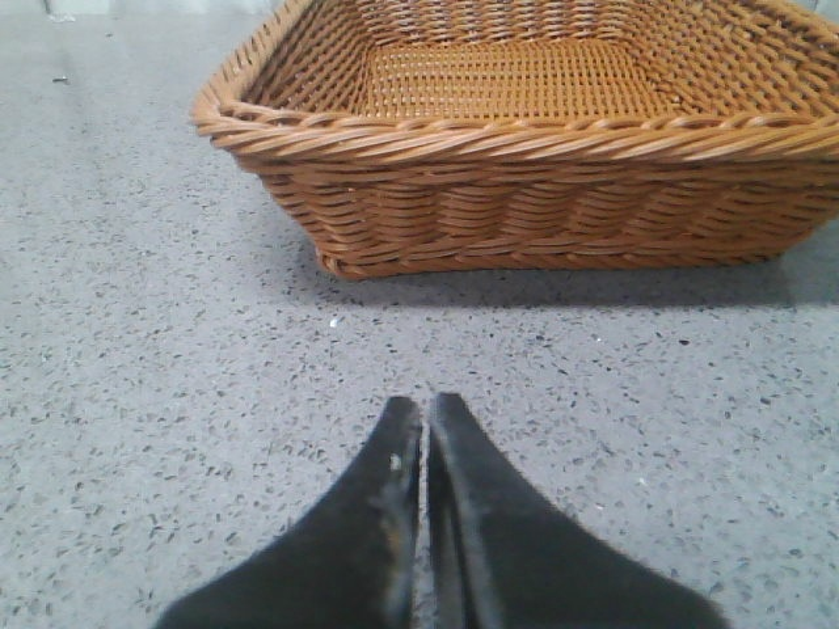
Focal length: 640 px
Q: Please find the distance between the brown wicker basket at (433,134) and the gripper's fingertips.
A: 99 millimetres
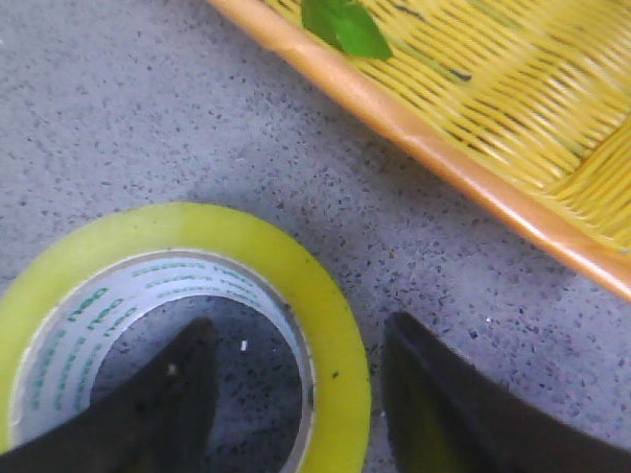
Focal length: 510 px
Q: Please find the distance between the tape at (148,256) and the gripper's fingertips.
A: 62 millimetres
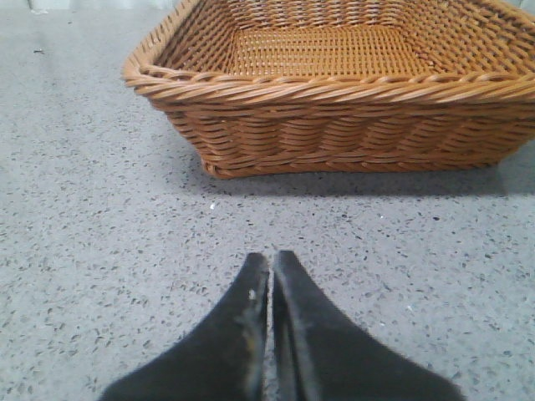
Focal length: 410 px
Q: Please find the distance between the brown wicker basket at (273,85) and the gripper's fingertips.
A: 99 millimetres
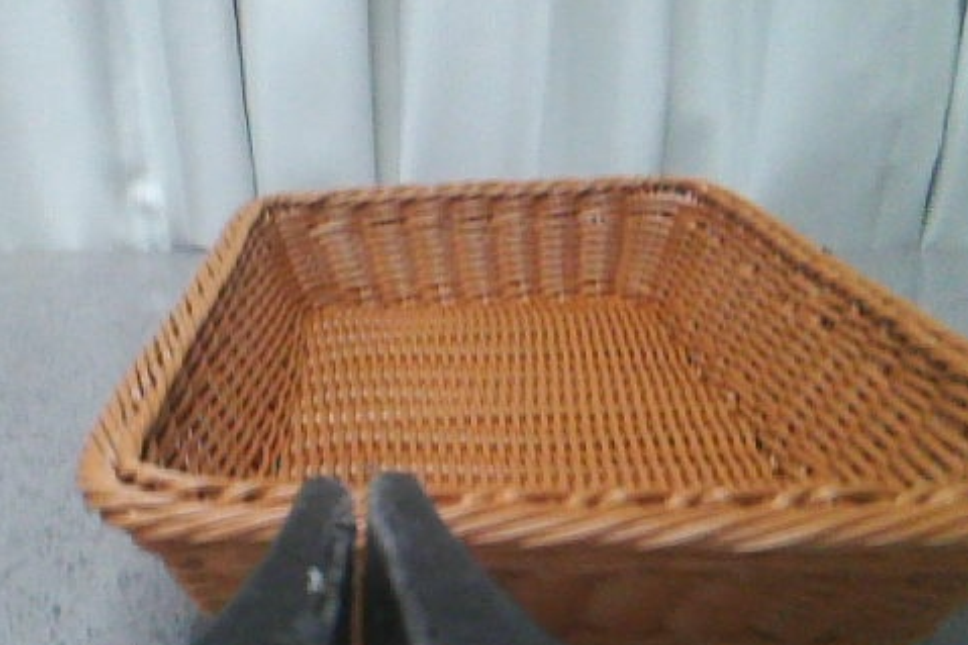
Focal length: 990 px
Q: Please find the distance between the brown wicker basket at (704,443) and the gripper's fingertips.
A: 269 millimetres
